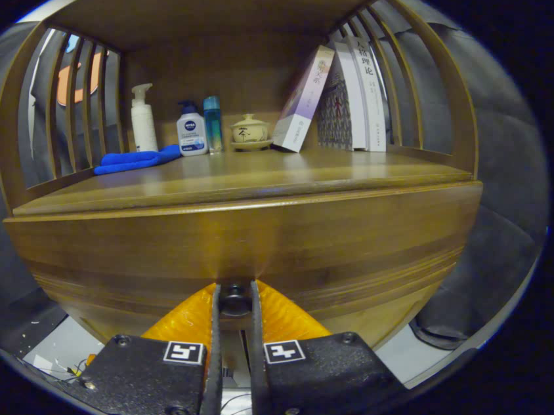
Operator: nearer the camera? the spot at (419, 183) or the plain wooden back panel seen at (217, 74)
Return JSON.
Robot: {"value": "spot at (419, 183)"}
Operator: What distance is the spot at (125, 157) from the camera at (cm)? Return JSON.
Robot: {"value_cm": 29.4}
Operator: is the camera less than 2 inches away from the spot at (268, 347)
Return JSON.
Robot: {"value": false}
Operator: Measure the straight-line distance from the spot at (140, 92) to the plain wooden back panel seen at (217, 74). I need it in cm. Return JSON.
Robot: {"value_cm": 17.9}
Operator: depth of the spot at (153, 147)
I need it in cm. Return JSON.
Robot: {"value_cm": 35.6}
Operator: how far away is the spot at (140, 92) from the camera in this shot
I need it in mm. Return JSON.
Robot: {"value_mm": 306}
